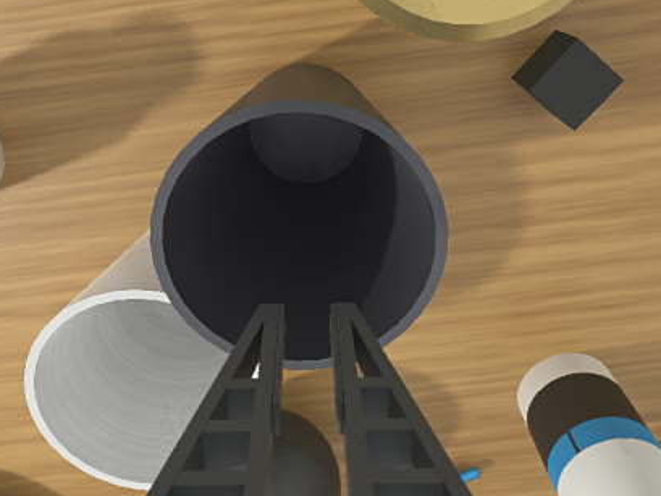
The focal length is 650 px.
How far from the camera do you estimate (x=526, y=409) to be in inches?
12.16

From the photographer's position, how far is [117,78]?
252 mm

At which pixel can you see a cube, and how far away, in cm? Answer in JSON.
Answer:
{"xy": [568, 78], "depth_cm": 23.2}

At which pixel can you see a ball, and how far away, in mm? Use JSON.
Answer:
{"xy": [299, 493], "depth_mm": 271}

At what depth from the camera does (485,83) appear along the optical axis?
25.6 centimetres

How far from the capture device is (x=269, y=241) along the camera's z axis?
0.223 meters

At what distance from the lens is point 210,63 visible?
25.0 centimetres

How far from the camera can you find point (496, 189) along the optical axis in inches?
10.84

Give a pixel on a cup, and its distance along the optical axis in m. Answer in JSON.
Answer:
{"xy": [299, 217], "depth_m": 0.243}
